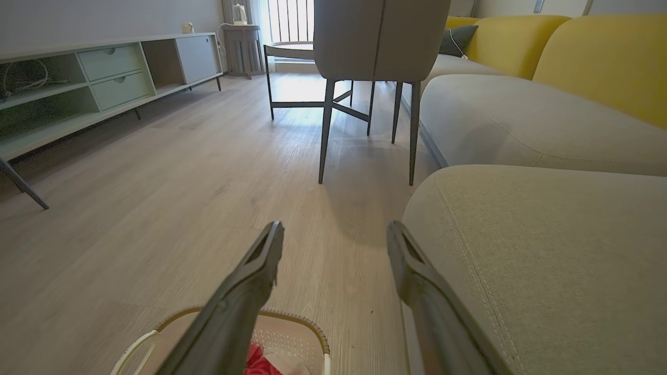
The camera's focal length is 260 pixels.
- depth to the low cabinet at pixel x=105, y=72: 140.4 centimetres
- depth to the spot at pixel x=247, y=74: 343.0 centimetres
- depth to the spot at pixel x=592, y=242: 27.2 centimetres
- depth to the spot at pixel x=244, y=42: 326.6 centimetres
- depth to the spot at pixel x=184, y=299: 63.1 centimetres
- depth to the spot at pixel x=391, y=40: 78.5 centimetres
